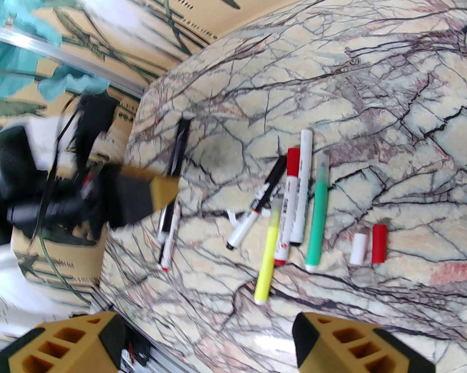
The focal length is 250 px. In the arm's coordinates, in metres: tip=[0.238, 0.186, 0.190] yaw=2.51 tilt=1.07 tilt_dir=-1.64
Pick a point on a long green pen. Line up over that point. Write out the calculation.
Long green pen: at (316, 222)
Going straight down, the gripper lands at: (341, 279)
Error right in the image ≈ -0.021 m
Error up in the image ≈ 0.065 m
Image right, in the arm's axes = (cos(yaw), sin(yaw)) = (cos(2.51), sin(2.51)) = (-0.807, 0.590)
Image up, in the arm's axes = (-sin(yaw), cos(yaw)) = (-0.590, -0.807)
Move = error right × image right + error up × image up = -0.021 × (-0.807, 0.590) + 0.065 × (-0.590, -0.807) = (-0.021, -0.065) m
New position = tip + move = (0.238, 0.186) + (-0.021, -0.065) = (0.217, 0.121) m
Distance to move = √((-0.021)² + (-0.065)²) = 0.068 m
Lined up before moving (within 0.02 m)? 0.068 ≥ 0.02, so no
